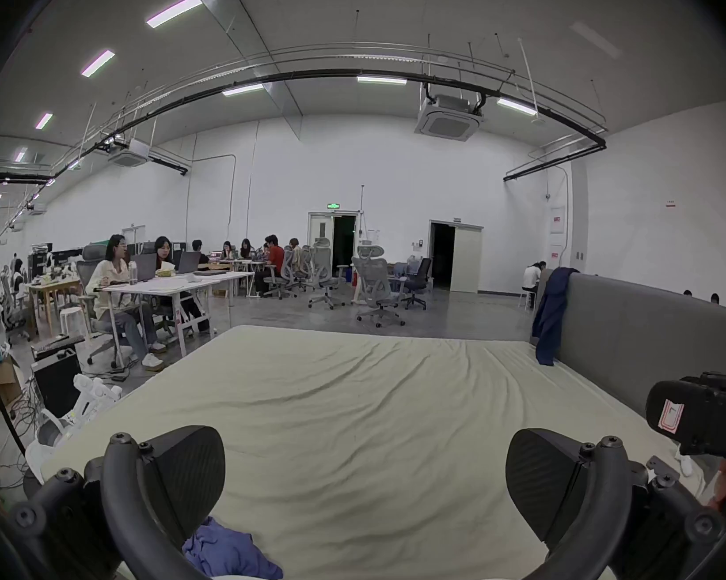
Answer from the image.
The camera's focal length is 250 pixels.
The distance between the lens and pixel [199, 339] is 2.42 m.
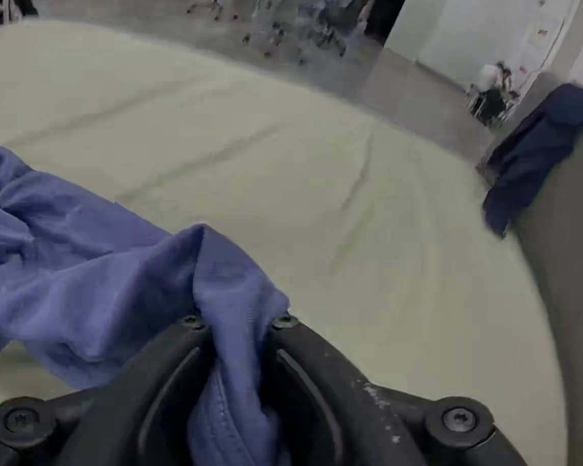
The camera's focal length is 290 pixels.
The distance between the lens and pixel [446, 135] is 3.01 m.
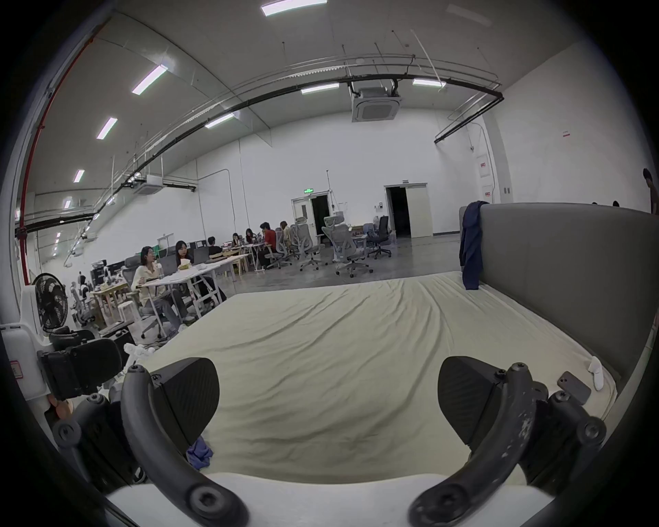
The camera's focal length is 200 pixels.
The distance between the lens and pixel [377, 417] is 0.40 m.
